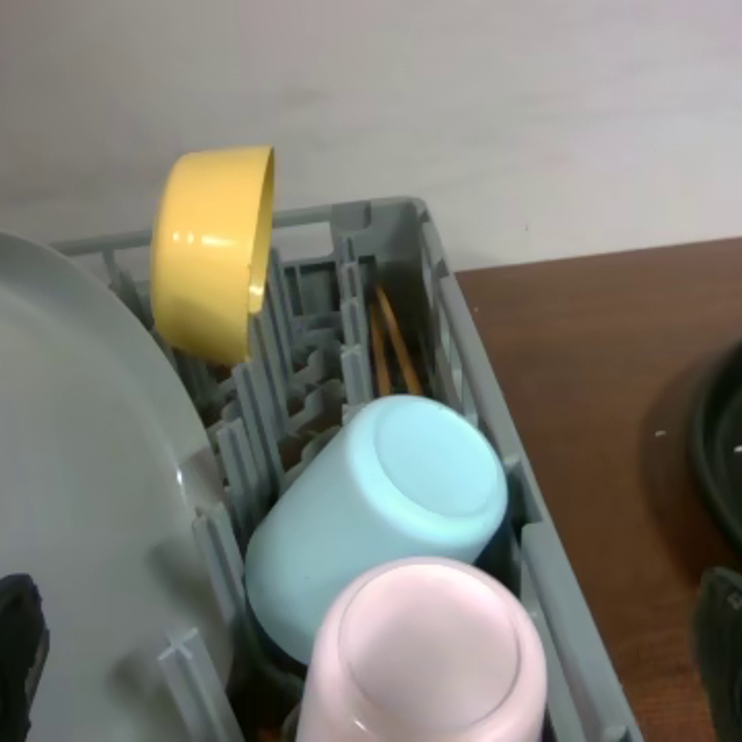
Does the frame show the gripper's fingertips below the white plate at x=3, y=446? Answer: yes
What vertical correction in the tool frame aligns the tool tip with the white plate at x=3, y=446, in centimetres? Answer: 4.7 cm down
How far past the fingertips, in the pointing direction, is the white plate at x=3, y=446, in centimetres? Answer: approximately 11.6 cm
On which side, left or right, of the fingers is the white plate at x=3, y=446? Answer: left
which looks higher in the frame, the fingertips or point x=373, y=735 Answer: the fingertips
